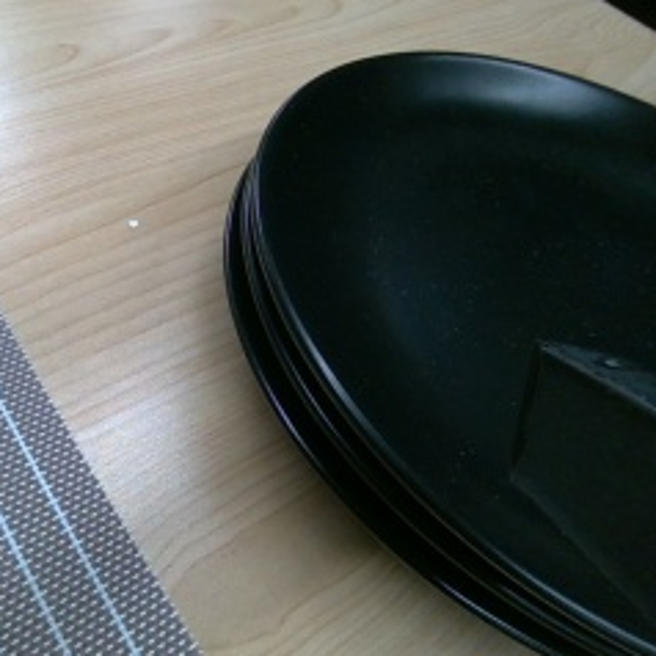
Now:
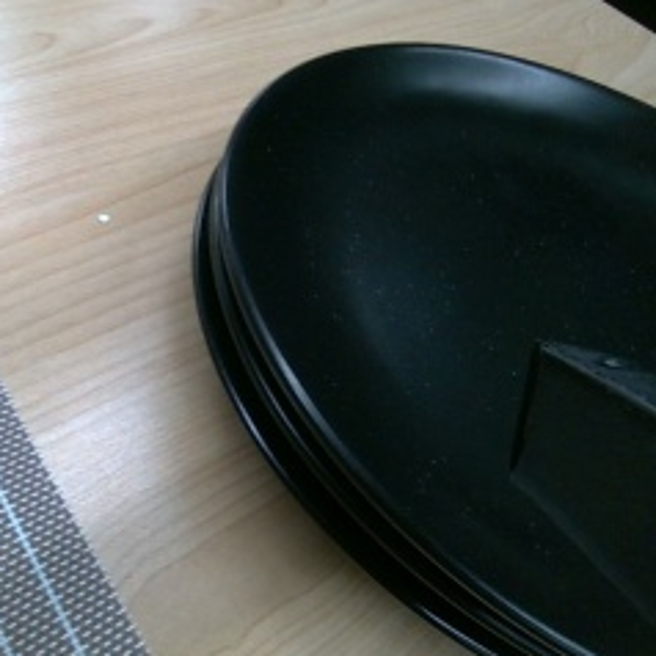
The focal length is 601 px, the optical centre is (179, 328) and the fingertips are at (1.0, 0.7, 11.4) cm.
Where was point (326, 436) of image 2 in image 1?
[362, 427]
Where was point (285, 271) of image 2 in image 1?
[315, 272]
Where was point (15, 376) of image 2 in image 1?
[54, 375]
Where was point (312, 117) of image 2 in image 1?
[335, 124]
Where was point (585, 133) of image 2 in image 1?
[599, 137]
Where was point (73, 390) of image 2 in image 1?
[110, 389]
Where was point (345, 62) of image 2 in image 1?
[367, 70]
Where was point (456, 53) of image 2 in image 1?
[473, 61]
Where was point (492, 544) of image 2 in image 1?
[522, 528]
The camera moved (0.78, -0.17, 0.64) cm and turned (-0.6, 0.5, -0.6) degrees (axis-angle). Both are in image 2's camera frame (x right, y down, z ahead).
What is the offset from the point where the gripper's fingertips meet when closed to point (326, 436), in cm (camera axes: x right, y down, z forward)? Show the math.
Match in image 1: (362, 427)
Lens distortion: small
Without the rotation = (362, 427) rotated by (0.6, -0.5, 0.6) degrees = (355, 422)
Parallax in x = 355 - 326 = 29 px
Pixels from centre = 355 - 179 = 176 px
Depth = (focal length · move right - pixels from centre · move ahead) / parallax = (601 · 0.78 - 176 · 0.64) / 29 = (468.78 - 112.64) / 29 = 356.14 / 29 = 12.3 cm
Right of the camera = (x - centre x) · depth / focal length = (326 - 179) · 12.3 / 601 = 3.0 cm
Down from the camera = (y - centre y) · depth / focal length = (436 - 328) · 12.3 / 601 = 2.2 cm
From the fingertips = (right, down, depth) - fingertips = (3.0, 2.2, 12.3) - (1.0, 0.7, 11.4) = (2.0, 1.5, 0.9) cm
Between the fingers? maybe
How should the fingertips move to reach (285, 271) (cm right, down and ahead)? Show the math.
Match in image 1: (315, 272)
Lens distortion: small
Without the rotation = (315, 272) rotated by (0.6, -0.5, 0.6) degrees = (310, 267)
Parallax in x = 310 - 285 = 25 px
Pixels from centre = 310 - 179 = 131 px
Depth = (focal length · move right - pixels from centre · move ahead) / parallax = (601 · 0.78 - 131 · 0.64) / 25 = (468.78 - 83.84) / 25 = 384.94 / 25 = 15.4 cm
Right of the camera = (x - centre x) · depth / focal length = (285 - 179) · 15.4 / 601 = 2.7 cm
Down from the camera = (y - centre y) · depth / focal length = (271 - 328) · 15.4 / 601 = -1.5 cm
From the fingertips = (right, down, depth) - fingertips = (2.7, -1.5, 15.4) - (1.0, 0.7, 11.4) = (1.7, -2.2, 4.0) cm
Between the fingers? no
